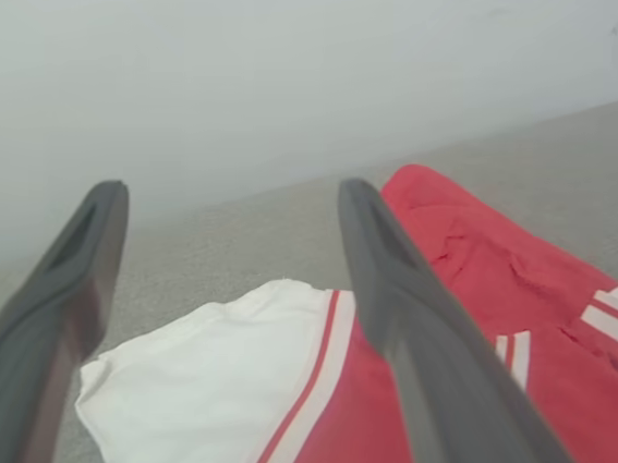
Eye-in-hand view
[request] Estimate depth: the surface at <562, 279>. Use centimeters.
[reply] 29 cm
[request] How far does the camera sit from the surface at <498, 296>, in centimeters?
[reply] 29 cm
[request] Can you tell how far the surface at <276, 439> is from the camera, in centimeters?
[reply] 25 cm
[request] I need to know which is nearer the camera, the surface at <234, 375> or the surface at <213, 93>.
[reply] the surface at <234, 375>
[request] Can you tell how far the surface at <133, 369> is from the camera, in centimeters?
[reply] 29 cm
